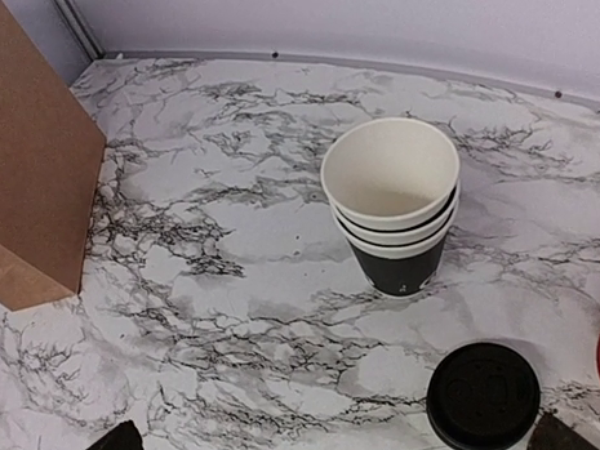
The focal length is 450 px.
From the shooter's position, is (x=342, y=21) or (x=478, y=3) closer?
(x=478, y=3)

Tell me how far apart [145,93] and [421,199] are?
0.521 metres

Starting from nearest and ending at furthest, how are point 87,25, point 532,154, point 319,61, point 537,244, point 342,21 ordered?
point 537,244
point 532,154
point 342,21
point 319,61
point 87,25

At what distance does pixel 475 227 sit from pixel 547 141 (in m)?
0.146

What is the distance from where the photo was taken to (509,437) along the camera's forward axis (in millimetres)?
268

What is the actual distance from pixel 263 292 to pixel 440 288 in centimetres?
16.2

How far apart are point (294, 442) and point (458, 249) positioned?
223mm

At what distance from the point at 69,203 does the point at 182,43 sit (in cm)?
37.5

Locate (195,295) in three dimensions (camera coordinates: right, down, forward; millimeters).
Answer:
(-104, 70, 430)

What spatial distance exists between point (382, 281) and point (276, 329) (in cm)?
10.9

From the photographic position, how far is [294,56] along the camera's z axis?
636mm

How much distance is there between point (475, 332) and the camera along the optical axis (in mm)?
344

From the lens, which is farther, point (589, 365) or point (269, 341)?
point (269, 341)

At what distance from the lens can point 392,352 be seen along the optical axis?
0.353m

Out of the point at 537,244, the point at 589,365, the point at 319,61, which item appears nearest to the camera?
the point at 589,365

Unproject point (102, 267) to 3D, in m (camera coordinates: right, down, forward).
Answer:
(-0.230, 0.049, 0.483)

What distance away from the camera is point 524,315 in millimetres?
339

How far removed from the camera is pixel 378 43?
22.21 inches

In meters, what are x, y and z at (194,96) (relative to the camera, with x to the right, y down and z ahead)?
(-0.156, -0.187, 0.620)

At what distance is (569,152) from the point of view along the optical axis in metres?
0.415

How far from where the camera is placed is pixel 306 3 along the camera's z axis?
0.554m

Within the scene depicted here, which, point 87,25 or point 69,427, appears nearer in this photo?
point 69,427

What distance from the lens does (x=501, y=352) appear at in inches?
12.05
